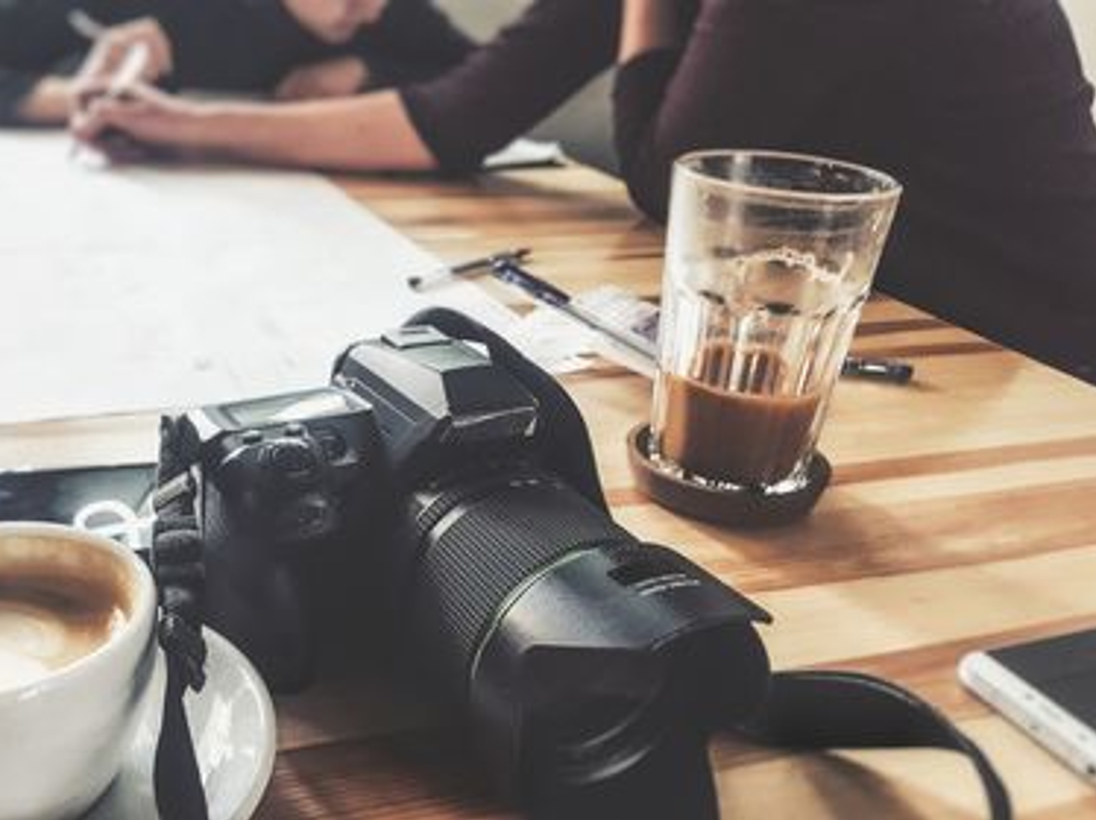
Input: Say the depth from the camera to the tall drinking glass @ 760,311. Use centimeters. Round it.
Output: That's 67 cm.
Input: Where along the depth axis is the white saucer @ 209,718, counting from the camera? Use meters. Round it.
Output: 0.52 m or so.
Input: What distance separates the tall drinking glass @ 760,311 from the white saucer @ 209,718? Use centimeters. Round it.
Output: Estimated: 26 cm.
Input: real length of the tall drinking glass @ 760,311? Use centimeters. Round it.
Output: I'd guess 12 cm.
